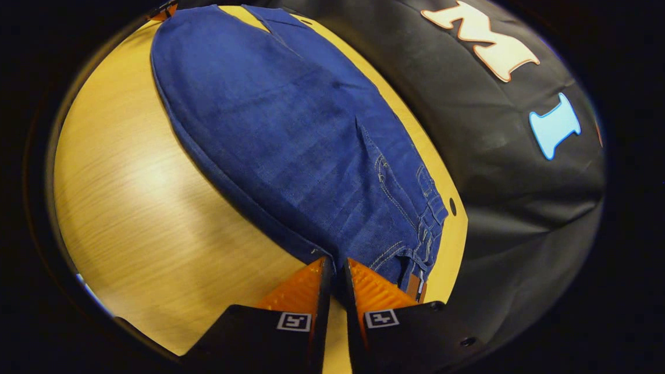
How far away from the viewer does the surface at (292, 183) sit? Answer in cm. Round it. 14
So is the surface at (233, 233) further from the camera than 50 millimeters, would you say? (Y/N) Y
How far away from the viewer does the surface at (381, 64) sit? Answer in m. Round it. 0.43
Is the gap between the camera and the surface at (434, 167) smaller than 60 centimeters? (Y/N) Y
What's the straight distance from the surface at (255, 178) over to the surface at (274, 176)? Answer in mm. 16
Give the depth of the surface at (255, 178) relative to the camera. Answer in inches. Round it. 5
